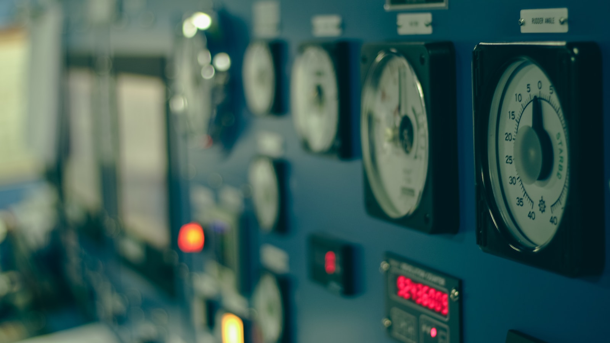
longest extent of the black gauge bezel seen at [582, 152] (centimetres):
14.5
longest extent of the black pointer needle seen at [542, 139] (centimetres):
5.2
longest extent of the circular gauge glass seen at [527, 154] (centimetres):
12.4
